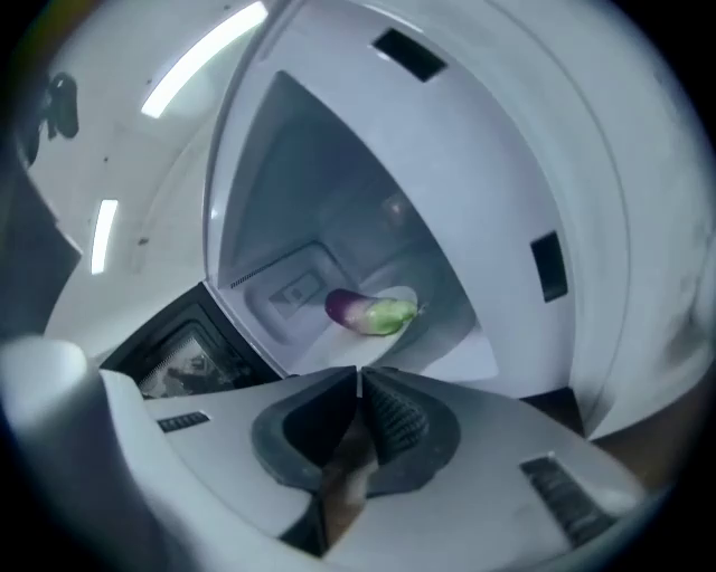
Of the spot at x=273, y=226 and the spot at x=217, y=228, the more distant from the viewpoint is the spot at x=273, y=226.
The distance of the spot at x=402, y=210 from the spot at x=217, y=228 is about 10.9 inches.
Depth-wise, of the spot at x=288, y=261 and the spot at x=345, y=264, the nearer is the spot at x=288, y=261.
The camera's distance to the spot at x=402, y=210 comes out to 11.3 inches.
The real-world distance between the spot at x=288, y=261 and the spot at x=432, y=241 is approximately 11.1 inches.
In camera coordinates, the spot at x=210, y=298 has a depth of 8.2 inches.
